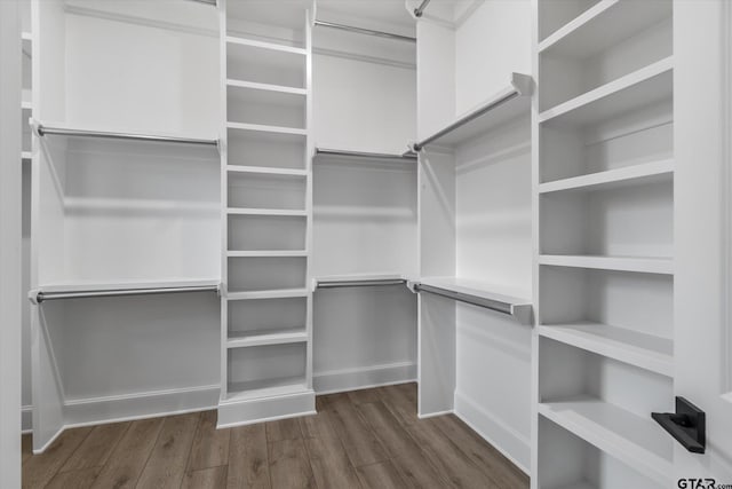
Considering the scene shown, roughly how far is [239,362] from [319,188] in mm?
1280

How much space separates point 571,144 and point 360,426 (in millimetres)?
1762

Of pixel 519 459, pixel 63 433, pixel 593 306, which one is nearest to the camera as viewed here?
pixel 593 306

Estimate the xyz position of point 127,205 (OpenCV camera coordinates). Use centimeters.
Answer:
(-144, -23, 205)

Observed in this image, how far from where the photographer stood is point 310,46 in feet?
6.91

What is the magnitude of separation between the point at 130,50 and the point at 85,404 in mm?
2123

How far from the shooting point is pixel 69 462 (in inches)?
65.4

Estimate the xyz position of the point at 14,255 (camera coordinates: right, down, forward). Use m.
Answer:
(-0.49, 0.02, 0.47)

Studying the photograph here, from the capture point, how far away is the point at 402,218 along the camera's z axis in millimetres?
2570

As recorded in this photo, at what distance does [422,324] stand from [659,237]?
1275mm

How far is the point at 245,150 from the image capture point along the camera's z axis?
2.25 metres

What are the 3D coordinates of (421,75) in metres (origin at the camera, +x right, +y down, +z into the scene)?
(0.33, -1.02, 2.04)

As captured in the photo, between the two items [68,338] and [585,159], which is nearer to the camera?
[585,159]

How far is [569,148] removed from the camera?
1.23 meters

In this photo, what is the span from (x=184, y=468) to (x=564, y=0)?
2494 mm

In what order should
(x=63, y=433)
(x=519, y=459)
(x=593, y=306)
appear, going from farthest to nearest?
(x=63, y=433)
(x=519, y=459)
(x=593, y=306)

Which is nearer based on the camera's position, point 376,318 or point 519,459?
point 519,459

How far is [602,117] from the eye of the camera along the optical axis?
1.17 meters

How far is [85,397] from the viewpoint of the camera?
6.63ft

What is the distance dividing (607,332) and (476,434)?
1113mm

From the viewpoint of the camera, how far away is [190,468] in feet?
5.26

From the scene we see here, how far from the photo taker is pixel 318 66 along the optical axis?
2375 mm

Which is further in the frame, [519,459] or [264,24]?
[264,24]
